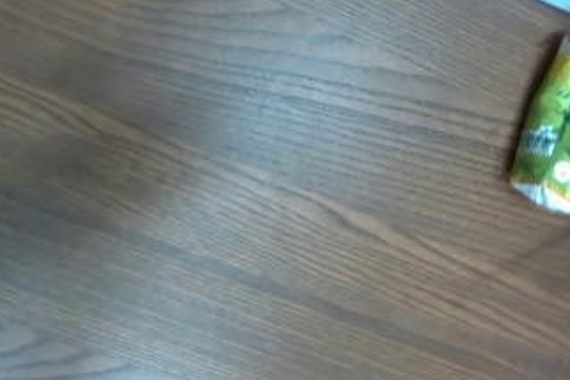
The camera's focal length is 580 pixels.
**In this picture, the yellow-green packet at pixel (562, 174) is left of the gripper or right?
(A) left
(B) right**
(B) right

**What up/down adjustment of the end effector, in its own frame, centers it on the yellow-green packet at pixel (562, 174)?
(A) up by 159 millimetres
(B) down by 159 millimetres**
(B) down by 159 millimetres

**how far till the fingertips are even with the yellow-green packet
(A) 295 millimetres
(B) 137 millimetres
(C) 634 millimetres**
(A) 295 millimetres

